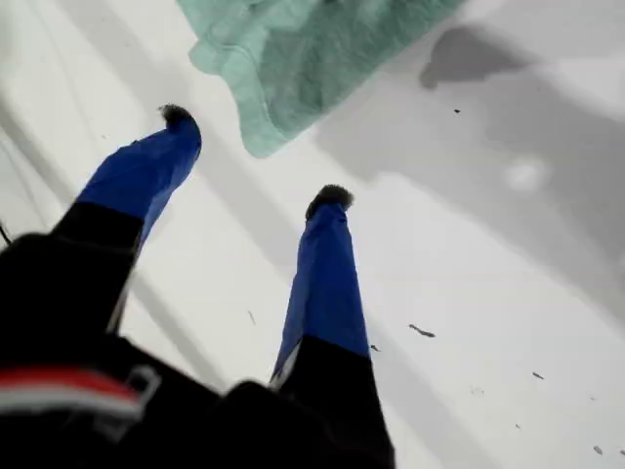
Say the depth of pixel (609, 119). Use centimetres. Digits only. 13.3
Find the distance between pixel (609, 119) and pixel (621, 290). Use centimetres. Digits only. 5.8
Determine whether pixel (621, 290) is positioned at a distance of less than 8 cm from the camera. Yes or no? no
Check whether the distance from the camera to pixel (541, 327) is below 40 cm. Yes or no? yes
